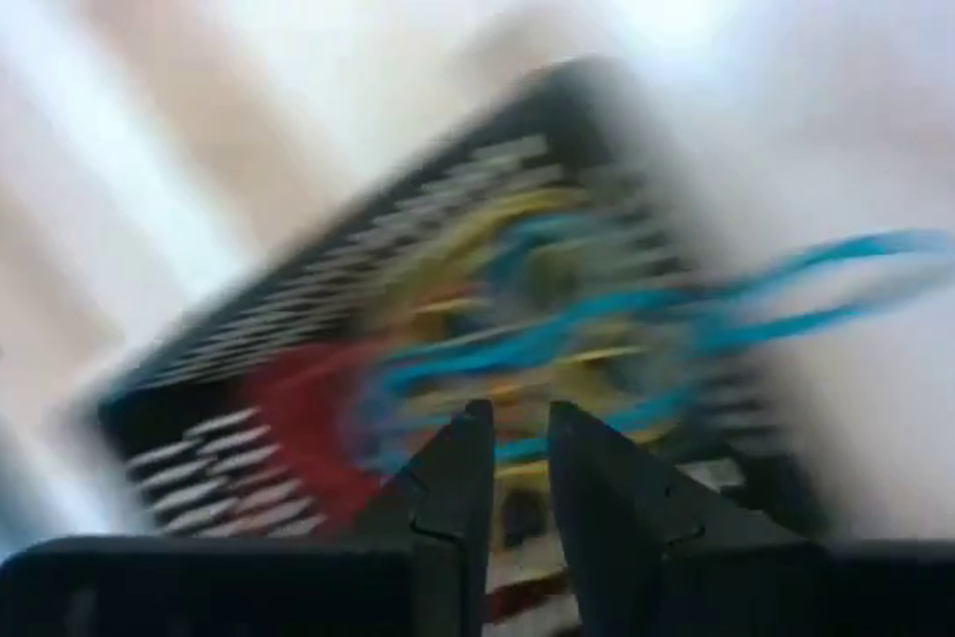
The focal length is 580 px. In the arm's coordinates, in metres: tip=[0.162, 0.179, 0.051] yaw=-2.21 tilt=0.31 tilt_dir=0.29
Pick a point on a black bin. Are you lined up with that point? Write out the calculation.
Black bin: at (218, 441)
Where the gripper would land: (559, 349)
Offset right in the picture ~ -0.103 m
Offset up in the picture ~ -0.031 m
Picture right, in the arm's axes = (cos(yaw), sin(yaw)) = (cos(-2.21), sin(-2.21)) = (-0.597, -0.803)
Picture up, in the arm's axes = (-sin(yaw), cos(yaw)) = (0.803, -0.597)
Move = offset right * picture right + offset up * picture up = -0.103 * (-0.597, -0.803) + (-0.031) * (0.803, -0.597) = (0.037, 0.101) m
New position = tip + move = (0.162, 0.179) + (0.037, 0.101) = (0.199, 0.280) m
Distance to move = sqrt(0.037**2 + 0.101**2) = 0.108 m
Lined up (within 0.02 m)? 0.108 >= 0.02, so no
